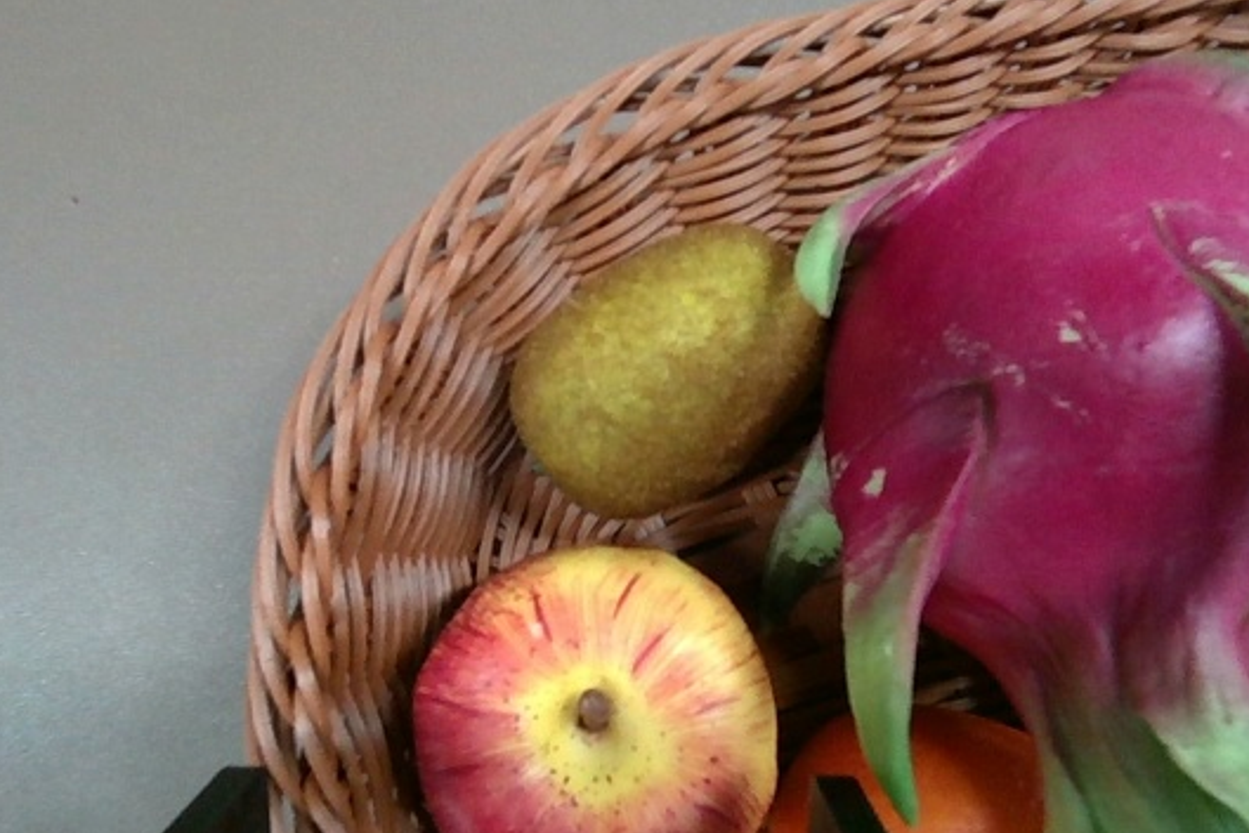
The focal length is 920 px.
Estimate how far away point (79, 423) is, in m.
0.227
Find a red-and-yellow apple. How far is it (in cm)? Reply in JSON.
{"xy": [593, 702], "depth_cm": 15.9}
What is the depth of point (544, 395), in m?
0.175
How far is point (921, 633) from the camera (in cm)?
21.2
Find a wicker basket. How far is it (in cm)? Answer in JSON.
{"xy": [404, 494], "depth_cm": 18.4}
